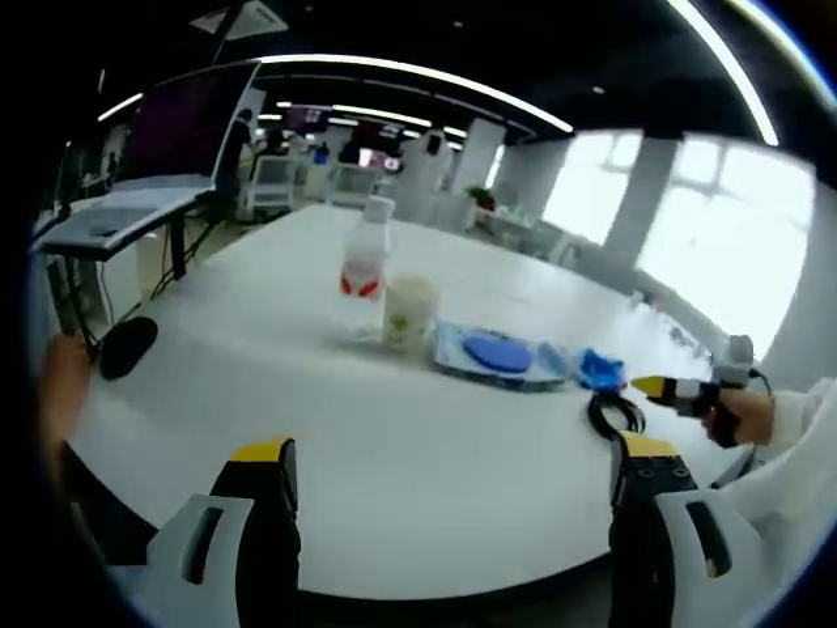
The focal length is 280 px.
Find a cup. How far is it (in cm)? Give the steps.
Location: (411, 295)
Endpoints: (409, 350), (413, 274)
Apparent span = √((413 − 409)² + (350 − 274)²) = 76 px
Actual span ≈ 10.0 cm
Distance from the camera = focal length × actual span / apparent span = 280 × 10.0 / 76 = 36.8 cm
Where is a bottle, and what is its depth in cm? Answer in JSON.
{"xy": [368, 245], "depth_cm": 28.7}
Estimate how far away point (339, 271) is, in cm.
50.5
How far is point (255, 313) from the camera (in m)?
0.32
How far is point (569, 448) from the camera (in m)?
0.28
